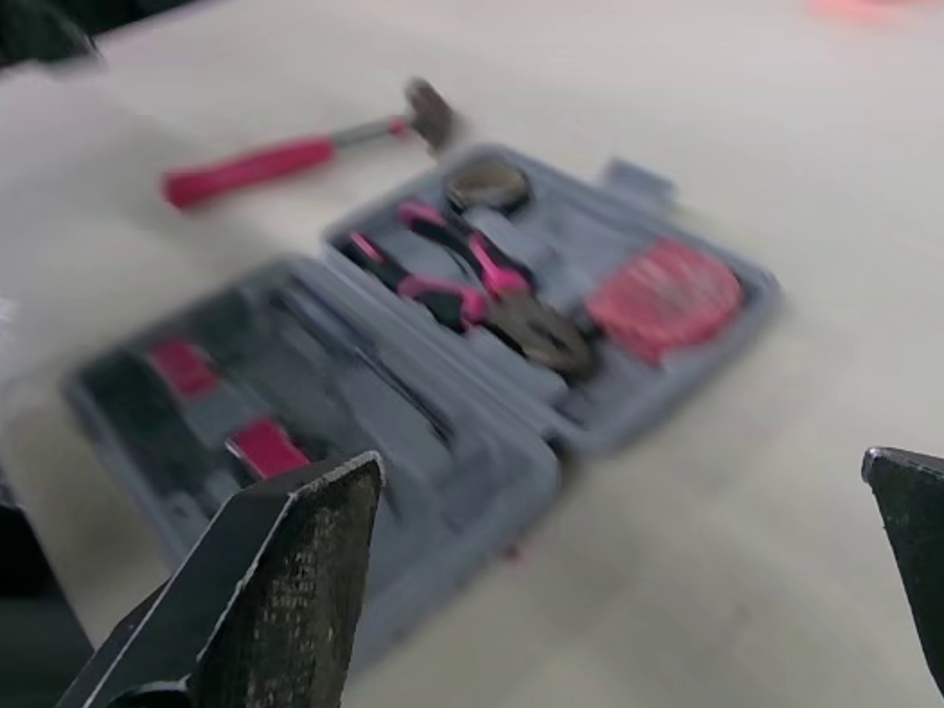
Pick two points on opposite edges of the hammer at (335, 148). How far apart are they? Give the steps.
Physical size ≈ 17.3 cm
Opposite edges: (180, 207), (449, 106)
Apparent size = sqrt((449 - 180)^2 + (207 - 106)^2) = 287 px
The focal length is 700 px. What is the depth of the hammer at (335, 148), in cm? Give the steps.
Distance = focal length * physical size / apparent size = 700 * 17.3 / 287 = 42.2 cm
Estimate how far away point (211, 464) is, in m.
0.266
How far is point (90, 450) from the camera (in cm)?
29.5
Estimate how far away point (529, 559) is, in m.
0.235
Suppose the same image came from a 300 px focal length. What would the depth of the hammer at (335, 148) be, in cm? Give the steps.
Distance = focal length * physical size / apparent size = 300 * 17.3 / 287 = 18.1 cm
